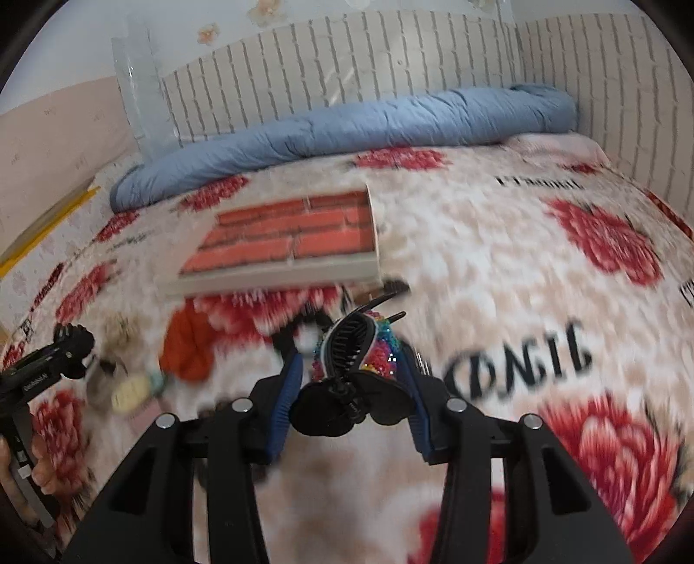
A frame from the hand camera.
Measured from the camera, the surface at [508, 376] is 184 mm away.
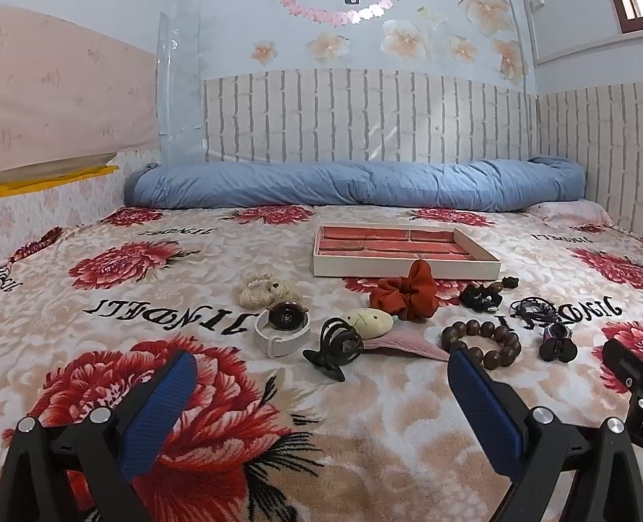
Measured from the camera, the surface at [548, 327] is 288 mm away.
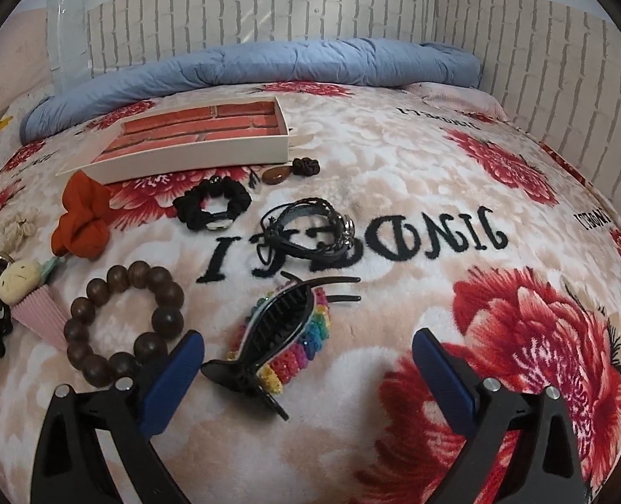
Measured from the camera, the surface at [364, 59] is 684 mm away.
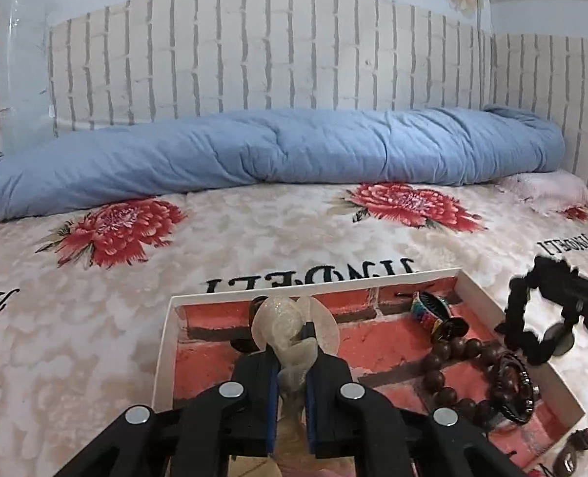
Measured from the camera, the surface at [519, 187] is 681 mm away.
